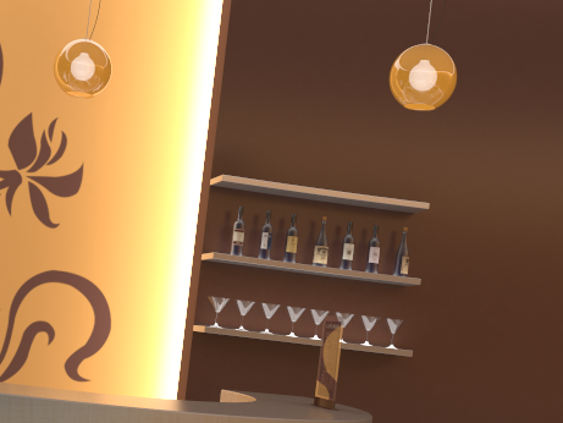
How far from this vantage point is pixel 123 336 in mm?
6923

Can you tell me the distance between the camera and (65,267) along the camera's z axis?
22.2ft

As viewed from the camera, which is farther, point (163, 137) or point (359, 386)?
point (163, 137)

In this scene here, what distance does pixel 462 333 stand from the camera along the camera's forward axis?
22.0ft

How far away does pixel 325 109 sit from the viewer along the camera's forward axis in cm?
669

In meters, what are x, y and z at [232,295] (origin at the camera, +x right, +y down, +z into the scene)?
(-0.29, 0.50, 6.43)

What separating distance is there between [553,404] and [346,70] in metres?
2.37

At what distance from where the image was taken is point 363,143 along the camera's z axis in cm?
673

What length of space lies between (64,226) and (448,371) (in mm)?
2541

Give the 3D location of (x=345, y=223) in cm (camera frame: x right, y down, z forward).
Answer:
(38, 7, 666)

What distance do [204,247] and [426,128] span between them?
156cm

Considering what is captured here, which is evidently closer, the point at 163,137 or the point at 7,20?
the point at 7,20

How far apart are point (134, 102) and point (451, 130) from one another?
6.54ft

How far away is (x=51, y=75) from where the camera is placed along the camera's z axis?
6807 millimetres

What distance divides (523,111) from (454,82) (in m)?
1.99

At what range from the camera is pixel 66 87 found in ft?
17.8

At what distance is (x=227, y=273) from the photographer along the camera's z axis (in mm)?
6431

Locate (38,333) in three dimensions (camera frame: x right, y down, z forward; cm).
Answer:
(-152, 76, 666)

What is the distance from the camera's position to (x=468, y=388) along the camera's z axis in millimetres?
6689

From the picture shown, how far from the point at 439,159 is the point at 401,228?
1.57 feet
